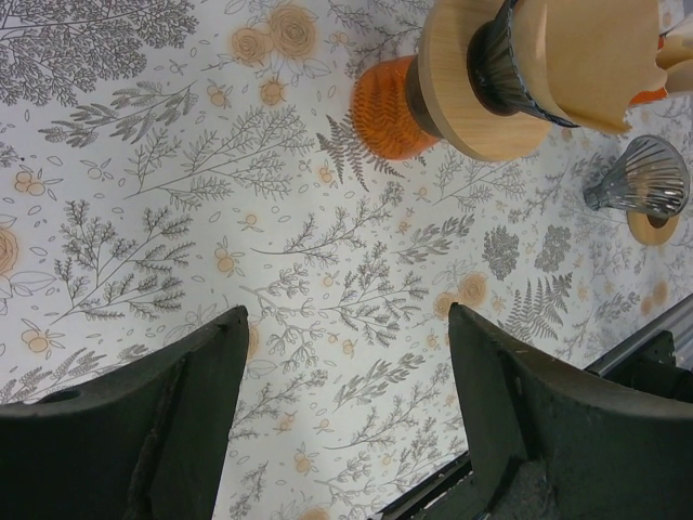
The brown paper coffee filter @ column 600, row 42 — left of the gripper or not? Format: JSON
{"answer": false}
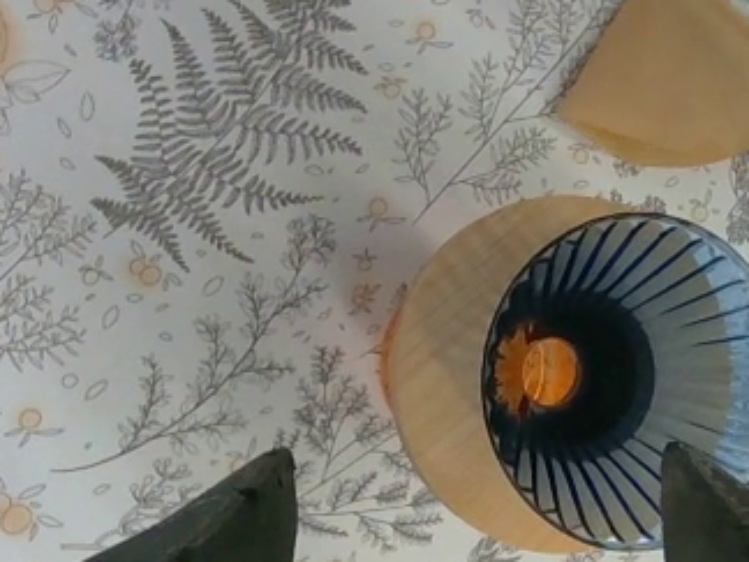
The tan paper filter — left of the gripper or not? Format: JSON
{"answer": false}
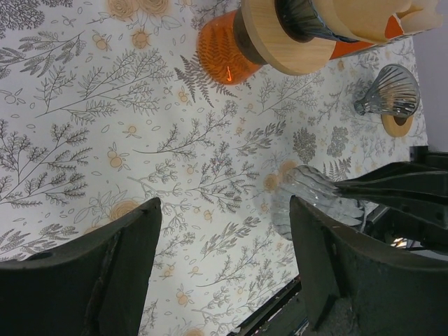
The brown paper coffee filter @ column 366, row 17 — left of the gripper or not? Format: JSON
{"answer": false}
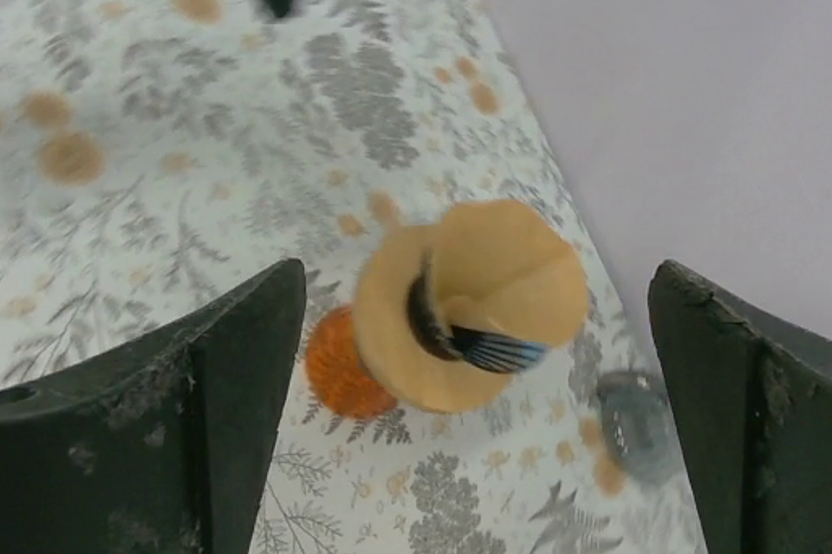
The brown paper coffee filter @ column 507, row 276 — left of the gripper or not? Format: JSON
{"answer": false}
